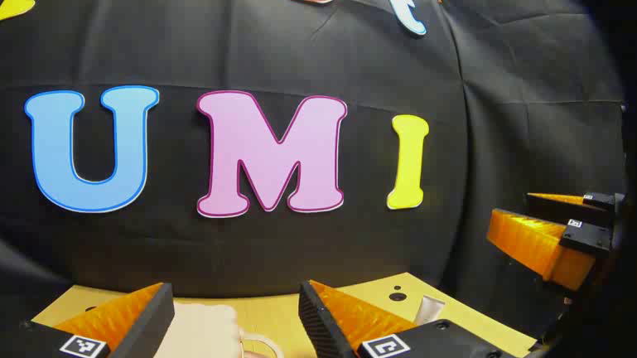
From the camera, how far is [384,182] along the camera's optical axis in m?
0.764

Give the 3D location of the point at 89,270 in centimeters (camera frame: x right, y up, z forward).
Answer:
(-59.5, -31.0, 49.6)

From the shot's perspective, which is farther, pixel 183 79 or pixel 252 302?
pixel 252 302

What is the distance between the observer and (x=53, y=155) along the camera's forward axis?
0.368 meters

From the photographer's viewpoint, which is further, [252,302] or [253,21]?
[252,302]

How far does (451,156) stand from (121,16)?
113.0 centimetres

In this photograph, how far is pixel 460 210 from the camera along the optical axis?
37.91 inches

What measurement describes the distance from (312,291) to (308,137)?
526 millimetres

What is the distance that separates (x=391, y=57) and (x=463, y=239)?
2.660 ft

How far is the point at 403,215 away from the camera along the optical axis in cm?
82.1

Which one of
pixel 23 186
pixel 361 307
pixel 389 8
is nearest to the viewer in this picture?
pixel 361 307

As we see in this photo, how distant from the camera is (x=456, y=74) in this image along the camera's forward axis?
92.9 cm

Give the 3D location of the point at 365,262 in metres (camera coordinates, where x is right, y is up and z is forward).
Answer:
(0.160, -0.291, 0.801)

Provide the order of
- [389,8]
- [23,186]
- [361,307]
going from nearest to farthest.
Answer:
[361,307]
[23,186]
[389,8]

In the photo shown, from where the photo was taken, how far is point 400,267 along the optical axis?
88.0cm

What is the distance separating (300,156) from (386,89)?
369 millimetres

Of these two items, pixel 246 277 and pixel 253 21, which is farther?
pixel 246 277

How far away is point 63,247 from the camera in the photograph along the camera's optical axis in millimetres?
441

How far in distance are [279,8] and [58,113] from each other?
2.090ft

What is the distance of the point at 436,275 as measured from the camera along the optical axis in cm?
98.3

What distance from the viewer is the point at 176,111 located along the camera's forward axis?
0.500 meters

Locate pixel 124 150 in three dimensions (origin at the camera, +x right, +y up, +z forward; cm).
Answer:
(-40.0, 6.6, 45.3)

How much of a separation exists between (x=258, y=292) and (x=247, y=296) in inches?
1.57
